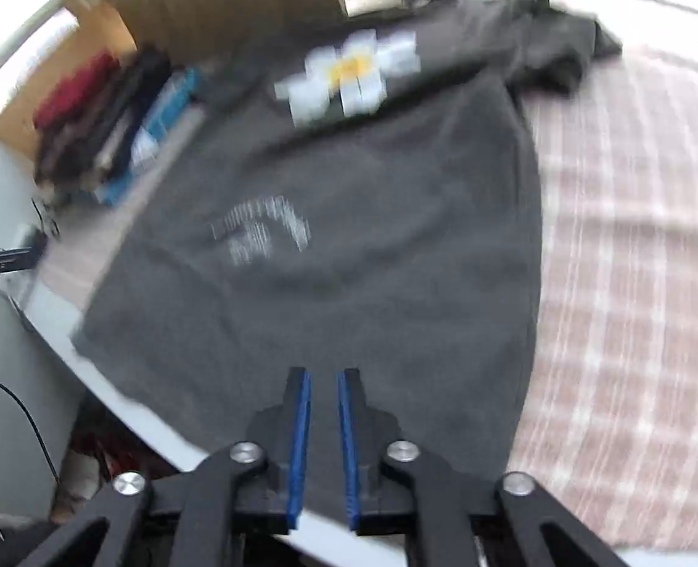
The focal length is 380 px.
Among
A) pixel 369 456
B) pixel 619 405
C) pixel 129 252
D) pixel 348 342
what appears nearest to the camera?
pixel 369 456

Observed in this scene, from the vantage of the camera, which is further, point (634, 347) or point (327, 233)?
point (327, 233)

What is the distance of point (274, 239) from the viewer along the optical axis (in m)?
0.36

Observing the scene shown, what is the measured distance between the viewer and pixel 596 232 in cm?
25.6

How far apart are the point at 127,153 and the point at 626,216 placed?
0.67 m

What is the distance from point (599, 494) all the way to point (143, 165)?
2.328 ft

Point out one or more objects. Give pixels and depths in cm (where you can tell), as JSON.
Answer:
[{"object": "dark grey T-shirt", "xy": [352, 249], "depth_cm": 31.7}, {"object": "pink checked cloth", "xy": [680, 312]}]

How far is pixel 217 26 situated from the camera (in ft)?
1.87

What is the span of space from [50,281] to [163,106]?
1.235 ft

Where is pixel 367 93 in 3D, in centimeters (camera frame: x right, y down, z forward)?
(2.4, -21.8, 39.8)

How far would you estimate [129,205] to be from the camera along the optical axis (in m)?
0.51

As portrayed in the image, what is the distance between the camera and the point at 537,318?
0.815ft

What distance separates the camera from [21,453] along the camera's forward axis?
0.57 metres

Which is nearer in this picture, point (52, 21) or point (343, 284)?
point (343, 284)

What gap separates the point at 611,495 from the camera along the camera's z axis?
17.3 centimetres

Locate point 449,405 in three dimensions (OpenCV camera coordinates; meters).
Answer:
(0.066, 0.079, 0.233)

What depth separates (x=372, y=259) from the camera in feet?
1.01

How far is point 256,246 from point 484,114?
0.848ft
